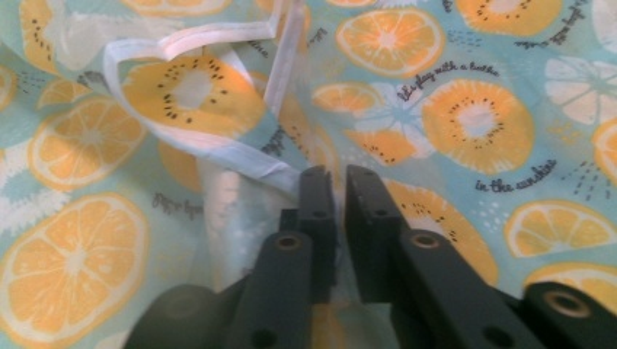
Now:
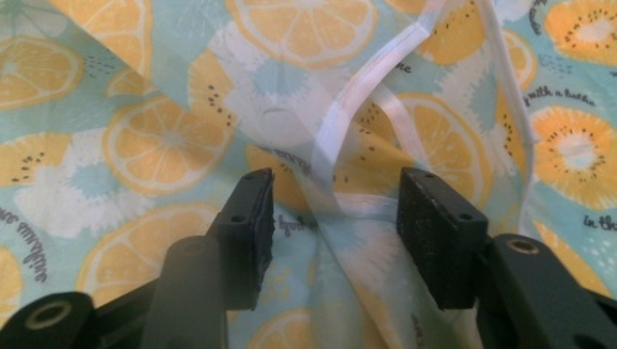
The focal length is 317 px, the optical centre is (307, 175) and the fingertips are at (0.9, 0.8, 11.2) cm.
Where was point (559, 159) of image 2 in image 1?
[458, 129]
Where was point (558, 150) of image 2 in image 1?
[458, 120]
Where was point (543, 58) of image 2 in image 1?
[452, 34]
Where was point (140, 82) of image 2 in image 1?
[69, 90]
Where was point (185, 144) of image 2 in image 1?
[103, 141]
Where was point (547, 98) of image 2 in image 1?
[453, 72]
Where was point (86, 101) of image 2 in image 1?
[20, 116]
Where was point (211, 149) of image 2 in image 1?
[127, 143]
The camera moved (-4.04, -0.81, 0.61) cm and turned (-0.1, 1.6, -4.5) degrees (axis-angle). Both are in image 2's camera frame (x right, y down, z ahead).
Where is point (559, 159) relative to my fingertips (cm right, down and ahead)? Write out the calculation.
Match in image 1: (458, 129)
Lens distortion: small
Without the rotation = (458, 129) rotated by (0.1, -1.6, 4.5) degrees = (450, 141)
Shift in x = 450 - 559 = -109 px
Pixels from centre = 450 - 307 = 143 px
Depth = (focal length * move right - pixels from centre * move ahead) / shift = (317 * (-4.04) - 143 * 0.61) / (-109) = (-1280.68 - 87.23) / (-109) = -1367.91 / (-109) = 12.5 cm
Right of the camera: about 10.1 cm
Down from the camera: about -0.6 cm
Offset = (right, down, depth) - fingertips = (10.1, -0.6, 12.5) - (0.9, 0.8, 11.2) = (9.2, -1.4, 1.3) cm
Would the fingertips close on that exact spot? no
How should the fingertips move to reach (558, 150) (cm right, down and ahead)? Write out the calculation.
Match in image 1: (458, 120)
Lens distortion: small
Without the rotation = (458, 120) rotated by (0.1, -1.6, 4.5) degrees = (451, 132)
Shift in x = 451 - 558 = -107 px
Pixels from centre = 451 - 307 = 144 px
Depth = (focal length * move right - pixels from centre * move ahead) / shift = (317 * (-4.04) - 144 * 0.61) / (-107) = (-1280.68 - 87.84) / (-107) = -1368.52 / (-107) = 12.8 cm
Right of the camera: about 10.3 cm
Down from the camera: about -1.0 cm
Offset = (right, down, depth) - fingertips = (10.3, -1.0, 12.8) - (0.9, 0.8, 11.2) = (9.4, -1.8, 1.6) cm
Would the fingertips close on that exact spot? no
